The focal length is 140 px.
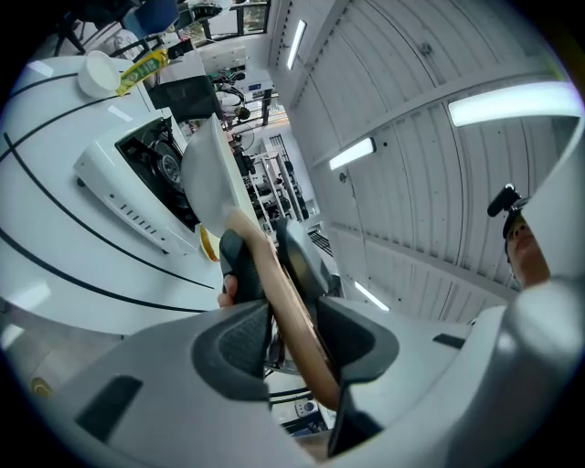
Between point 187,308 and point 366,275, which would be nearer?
point 187,308

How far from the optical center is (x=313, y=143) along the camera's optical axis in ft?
10.752

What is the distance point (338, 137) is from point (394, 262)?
8.780 ft

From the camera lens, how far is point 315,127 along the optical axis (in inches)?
111.17

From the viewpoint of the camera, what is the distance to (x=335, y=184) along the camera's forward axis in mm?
3248

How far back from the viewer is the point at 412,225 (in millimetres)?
1668

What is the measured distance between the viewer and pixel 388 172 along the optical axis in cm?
172.0

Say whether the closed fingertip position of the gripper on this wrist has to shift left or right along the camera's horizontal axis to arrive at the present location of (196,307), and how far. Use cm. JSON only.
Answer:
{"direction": "left", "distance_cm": 23.5}

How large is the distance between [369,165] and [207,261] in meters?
2.572

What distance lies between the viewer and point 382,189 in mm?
1983

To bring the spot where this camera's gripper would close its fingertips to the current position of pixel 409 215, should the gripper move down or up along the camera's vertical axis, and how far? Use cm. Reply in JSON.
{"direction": "up", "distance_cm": 32.5}

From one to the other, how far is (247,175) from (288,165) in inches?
42.21

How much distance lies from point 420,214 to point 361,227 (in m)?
1.422

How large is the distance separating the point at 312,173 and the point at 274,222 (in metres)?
1.813

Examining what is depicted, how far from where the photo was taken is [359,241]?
10.465 feet

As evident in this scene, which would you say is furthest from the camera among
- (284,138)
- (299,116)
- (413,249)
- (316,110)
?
(284,138)

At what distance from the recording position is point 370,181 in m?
2.162

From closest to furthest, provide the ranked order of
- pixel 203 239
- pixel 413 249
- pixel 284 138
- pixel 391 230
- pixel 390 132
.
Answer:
pixel 203 239 → pixel 390 132 → pixel 413 249 → pixel 391 230 → pixel 284 138

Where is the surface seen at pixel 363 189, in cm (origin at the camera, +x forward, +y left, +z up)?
(242.6, -135.4, 85.1)

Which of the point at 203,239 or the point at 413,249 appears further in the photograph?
the point at 413,249

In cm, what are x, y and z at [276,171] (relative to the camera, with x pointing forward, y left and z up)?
(342.8, 42.8, 164.0)

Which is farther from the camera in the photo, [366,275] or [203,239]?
[366,275]

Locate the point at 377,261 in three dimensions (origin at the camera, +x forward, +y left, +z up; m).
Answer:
(2.770, -1.895, -0.627)

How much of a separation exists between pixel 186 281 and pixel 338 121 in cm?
309.7

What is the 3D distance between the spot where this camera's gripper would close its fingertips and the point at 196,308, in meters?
0.308

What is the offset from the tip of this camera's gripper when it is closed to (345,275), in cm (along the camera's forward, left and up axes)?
(438.1, -182.3, -139.1)

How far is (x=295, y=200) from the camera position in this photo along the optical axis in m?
3.440
